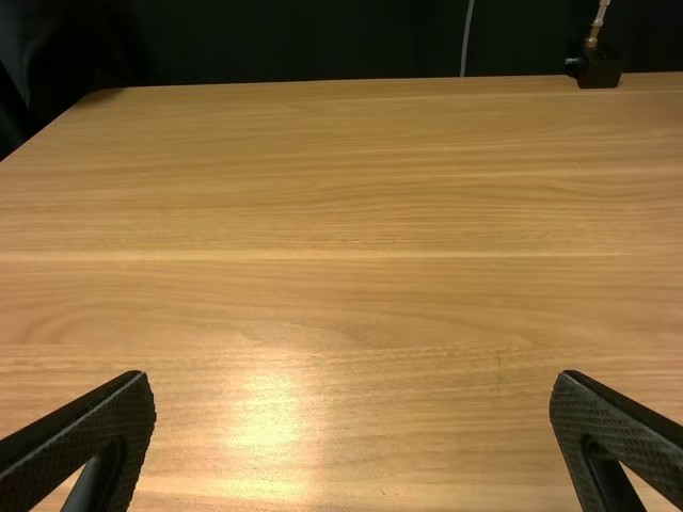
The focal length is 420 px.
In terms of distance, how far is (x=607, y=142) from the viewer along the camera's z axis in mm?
416

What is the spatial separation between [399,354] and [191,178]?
0.275m

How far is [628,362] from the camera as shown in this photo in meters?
0.236

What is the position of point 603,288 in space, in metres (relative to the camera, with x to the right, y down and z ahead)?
(0.173, 0.023, 0.277)

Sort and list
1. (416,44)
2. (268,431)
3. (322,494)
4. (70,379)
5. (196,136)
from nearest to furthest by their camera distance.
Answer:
(322,494), (268,431), (70,379), (196,136), (416,44)

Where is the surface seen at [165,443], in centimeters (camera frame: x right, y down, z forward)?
(-9.3, 9.8, 21.5)

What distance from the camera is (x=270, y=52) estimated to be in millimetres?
591

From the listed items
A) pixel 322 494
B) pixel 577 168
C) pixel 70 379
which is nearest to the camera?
pixel 322 494

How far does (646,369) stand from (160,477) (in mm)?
264

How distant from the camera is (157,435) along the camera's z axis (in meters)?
0.218

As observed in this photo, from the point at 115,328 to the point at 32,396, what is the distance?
57mm

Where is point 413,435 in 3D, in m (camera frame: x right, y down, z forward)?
(0.035, 0.093, 0.212)

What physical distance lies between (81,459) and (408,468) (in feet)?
0.563

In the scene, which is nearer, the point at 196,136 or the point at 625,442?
the point at 625,442

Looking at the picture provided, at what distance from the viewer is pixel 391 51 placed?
57.2 centimetres

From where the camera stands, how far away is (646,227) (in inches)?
12.56

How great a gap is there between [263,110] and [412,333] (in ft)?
1.212

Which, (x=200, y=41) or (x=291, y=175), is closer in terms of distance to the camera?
(x=291, y=175)

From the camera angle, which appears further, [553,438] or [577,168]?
[577,168]

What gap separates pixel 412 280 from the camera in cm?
29.2

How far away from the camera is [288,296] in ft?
0.941

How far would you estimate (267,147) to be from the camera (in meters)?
0.443

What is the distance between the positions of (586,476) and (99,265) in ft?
1.121
